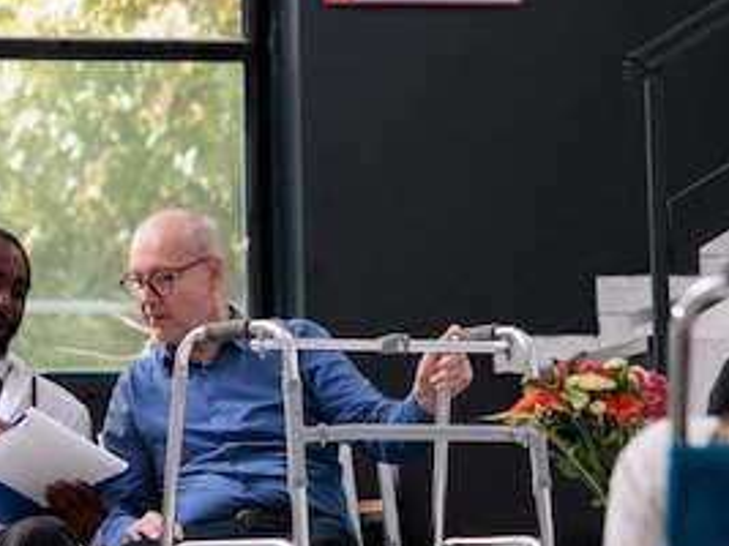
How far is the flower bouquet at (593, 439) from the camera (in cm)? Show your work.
Edge pixels: (632, 359), (558, 472)
Actual span ≈ 21.7 cm
Apparent span = √((632 - 558)² + (472 - 359)²) = 135 px
Focal length ≈ 2580 px
Distance from the camera = focal length · actual span / apparent span = 2580 · 21.7 / 135 = 414.7 cm
